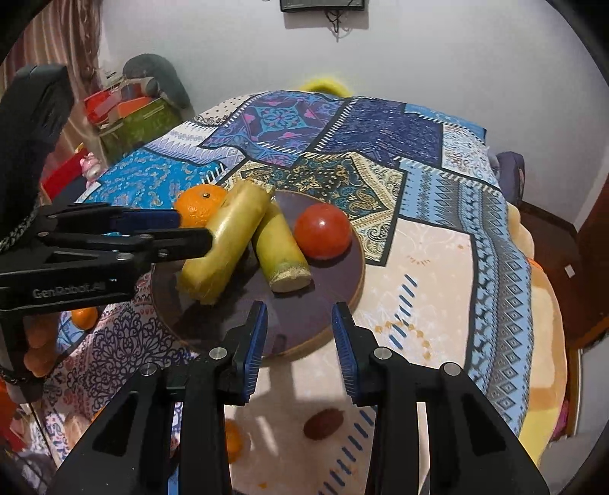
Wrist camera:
From this vantage point, how far off is the dark oval plate near (301, 315)? -> 17.1 cm
For my lab report, what is the width of the tomato near (322, 231)? -> 4.6 cm
Which one is deeper in the image, the tomato near (322, 231) or the small dark red oval fruit near (326, 422)? -> the tomato
